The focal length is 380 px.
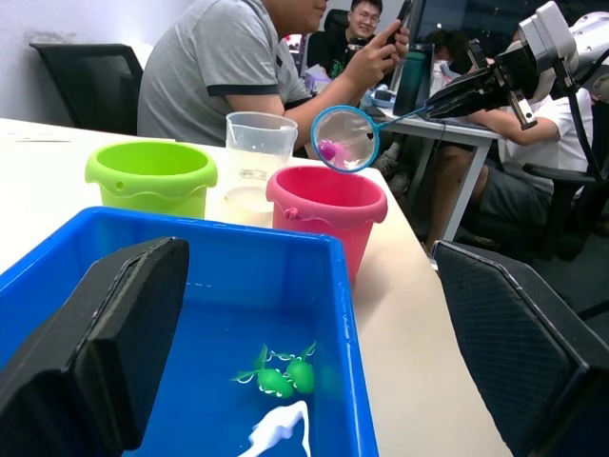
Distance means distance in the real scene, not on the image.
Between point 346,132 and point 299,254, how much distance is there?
0.178 m

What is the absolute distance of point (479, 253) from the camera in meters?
0.083

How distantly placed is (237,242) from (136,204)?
0.107 meters

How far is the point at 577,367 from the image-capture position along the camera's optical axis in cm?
5.6

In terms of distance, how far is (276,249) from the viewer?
0.276 meters

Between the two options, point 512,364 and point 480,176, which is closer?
point 512,364

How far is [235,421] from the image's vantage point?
0.214 m

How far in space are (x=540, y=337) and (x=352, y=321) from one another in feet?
0.499

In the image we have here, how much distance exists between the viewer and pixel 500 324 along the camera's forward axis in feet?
0.235

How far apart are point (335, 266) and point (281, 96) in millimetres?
808

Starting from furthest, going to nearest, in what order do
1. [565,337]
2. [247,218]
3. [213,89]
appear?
[213,89], [247,218], [565,337]

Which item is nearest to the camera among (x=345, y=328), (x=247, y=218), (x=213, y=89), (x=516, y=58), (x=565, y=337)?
(x=565, y=337)

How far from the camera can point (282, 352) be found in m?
0.264

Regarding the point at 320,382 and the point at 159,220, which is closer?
the point at 320,382

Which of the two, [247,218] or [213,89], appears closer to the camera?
[247,218]

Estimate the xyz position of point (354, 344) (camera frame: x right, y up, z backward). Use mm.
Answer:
(29, -60, -194)

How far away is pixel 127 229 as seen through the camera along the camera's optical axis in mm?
275

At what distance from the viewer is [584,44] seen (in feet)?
1.168

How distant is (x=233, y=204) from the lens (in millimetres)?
529

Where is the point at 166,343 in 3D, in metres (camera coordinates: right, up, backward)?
(-0.029, -0.025, -0.083)

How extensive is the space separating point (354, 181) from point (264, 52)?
1.848ft

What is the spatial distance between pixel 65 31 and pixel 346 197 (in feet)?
3.585

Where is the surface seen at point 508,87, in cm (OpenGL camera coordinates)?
(21.2, 14.3, -37.1)
